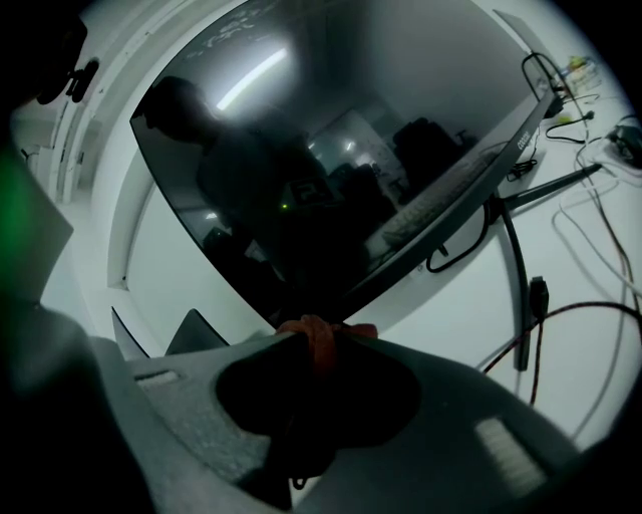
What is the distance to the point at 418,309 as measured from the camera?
18.0 cm

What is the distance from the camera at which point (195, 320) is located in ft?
1.086

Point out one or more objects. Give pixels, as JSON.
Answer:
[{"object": "monitor", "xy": [342, 162]}, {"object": "reddish cloth", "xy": [314, 332]}]

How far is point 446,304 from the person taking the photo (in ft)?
0.488

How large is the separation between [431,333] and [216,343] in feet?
1.596

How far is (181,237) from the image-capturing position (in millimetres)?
530

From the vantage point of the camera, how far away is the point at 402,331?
0.171 meters

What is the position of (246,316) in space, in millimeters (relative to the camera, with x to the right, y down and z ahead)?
(-315, 253, 567)

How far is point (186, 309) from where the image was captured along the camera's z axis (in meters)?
0.602

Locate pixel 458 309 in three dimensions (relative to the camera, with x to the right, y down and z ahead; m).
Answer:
(0.153, 0.060, 0.130)

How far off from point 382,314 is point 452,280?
118 mm

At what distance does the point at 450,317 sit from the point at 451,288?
1.76 inches

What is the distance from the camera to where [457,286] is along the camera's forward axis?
15.2 cm

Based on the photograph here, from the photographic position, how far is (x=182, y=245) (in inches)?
21.11
